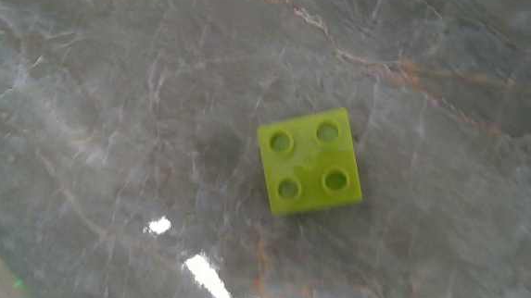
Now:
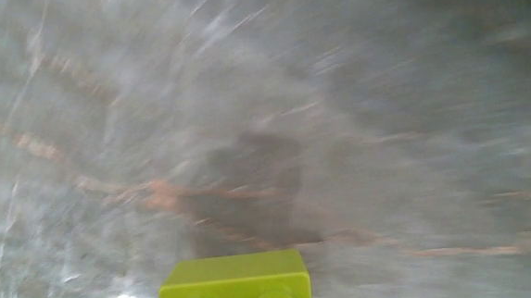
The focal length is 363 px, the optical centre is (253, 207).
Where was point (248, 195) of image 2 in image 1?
[489, 84]
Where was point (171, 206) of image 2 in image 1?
[414, 84]
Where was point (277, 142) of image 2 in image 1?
[530, 38]
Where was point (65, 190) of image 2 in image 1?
[324, 57]
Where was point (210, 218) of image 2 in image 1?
[447, 100]
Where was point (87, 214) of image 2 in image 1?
[338, 80]
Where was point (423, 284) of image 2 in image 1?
out of view
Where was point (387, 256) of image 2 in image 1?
out of view
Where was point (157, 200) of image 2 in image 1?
[402, 77]
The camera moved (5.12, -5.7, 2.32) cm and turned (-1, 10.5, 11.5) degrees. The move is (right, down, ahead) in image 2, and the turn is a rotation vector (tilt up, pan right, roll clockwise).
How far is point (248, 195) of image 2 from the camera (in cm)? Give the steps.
Same point in image 1: (489, 84)
Lens distortion: small
Corrected for the turn = (489, 84) rotated by (1, -10.5, -11.5) degrees = (379, 53)
Shift in y = 53 - 195 = -142 px
Pixels from centre = 53 - 207 = -154 px
Depth = (focal length * move down - pixels from centre * move ahead) / shift = (363 * (-5.7) - (-154) * 2.32) / (-142) = (-2069.1 - (-357.28)) / (-142) = -1711.82 / (-142) = 12.1 cm
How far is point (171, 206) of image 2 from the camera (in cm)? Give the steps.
Same point in image 1: (414, 84)
Lens distortion: small
Corrected for the turn = (414, 84) rotated by (1, -10.5, -11.5) degrees = (314, 62)
Shift in y = 62 - 206 = -144 px
Pixels from centre = 62 - 207 = -145 px
Depth = (focal length * move down - pixels from centre * move ahead) / shift = (363 * (-5.7) - (-145) * 2.32) / (-144) = (-2069.1 - (-336.4)) / (-144) = -1732.7 / (-144) = 12.0 cm
